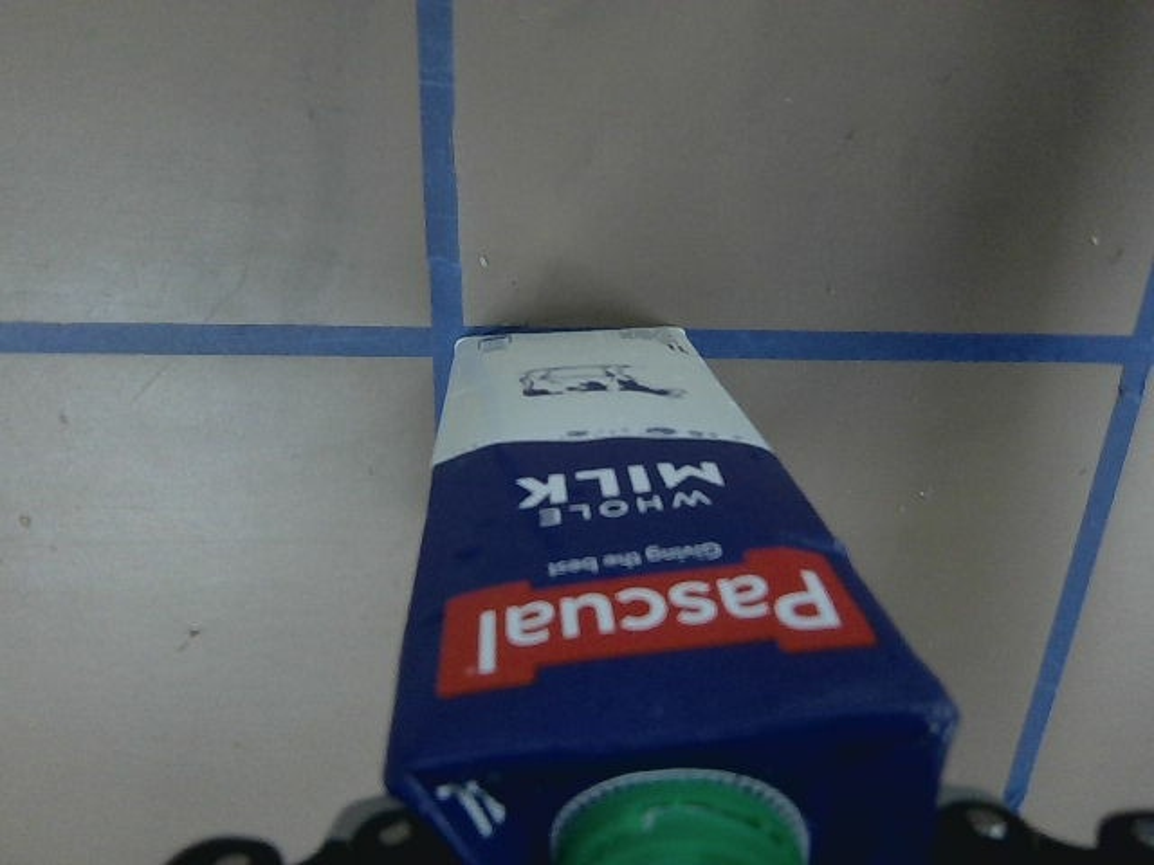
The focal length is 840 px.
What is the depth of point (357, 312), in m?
0.266
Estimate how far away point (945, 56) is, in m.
0.250
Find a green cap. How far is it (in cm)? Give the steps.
Pixel: (668, 820)
Edge pixels: (558, 817), (801, 817)
Apparent size = 801 - 558 = 243 px
Physical size: about 3.3 cm
Distance = focal length * physical size / apparent size = 840 * 3.3 / 243 = 11.4 cm
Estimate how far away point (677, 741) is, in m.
0.107
